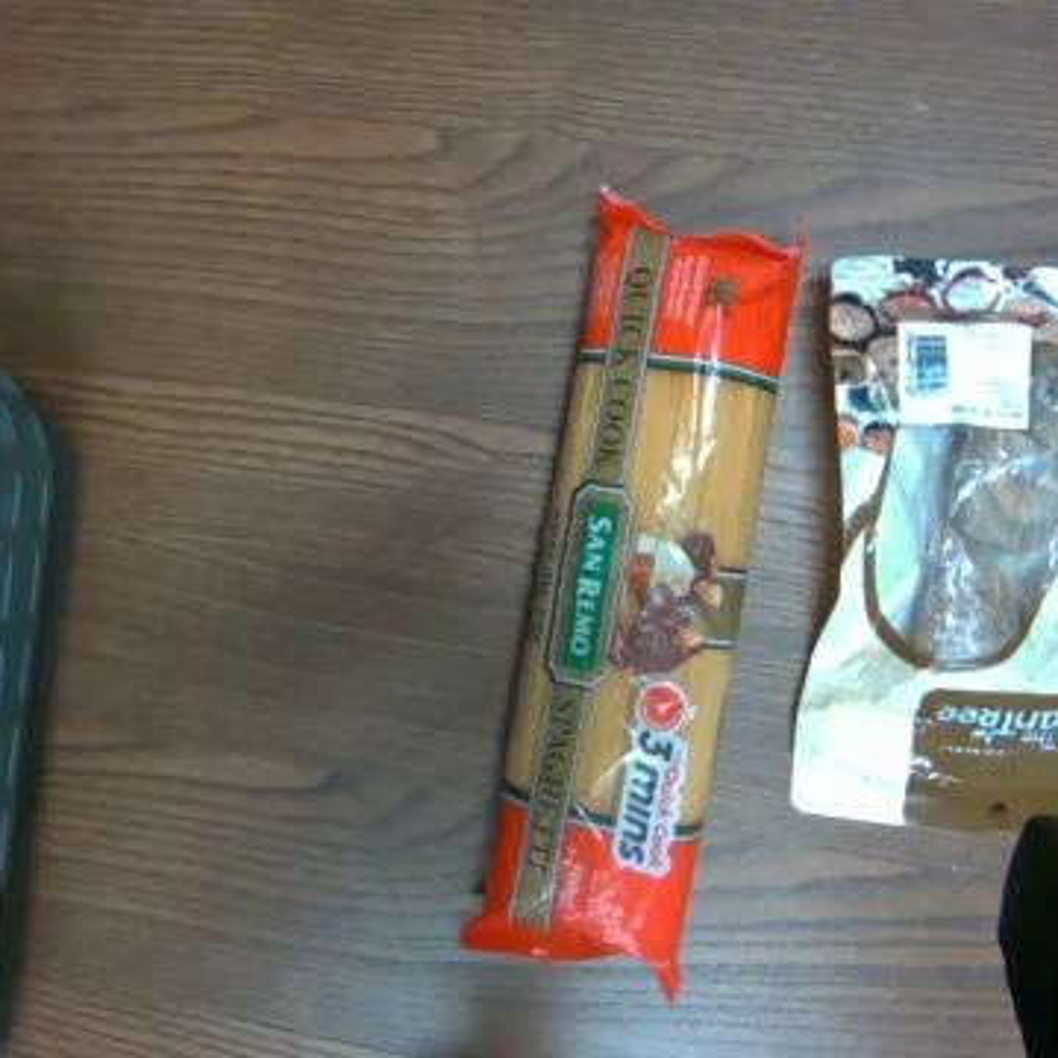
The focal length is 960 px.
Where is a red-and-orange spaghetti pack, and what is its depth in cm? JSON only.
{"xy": [648, 533], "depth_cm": 36.8}
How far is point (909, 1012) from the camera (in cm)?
39.9
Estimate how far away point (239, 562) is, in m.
0.425
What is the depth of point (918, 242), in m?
0.393
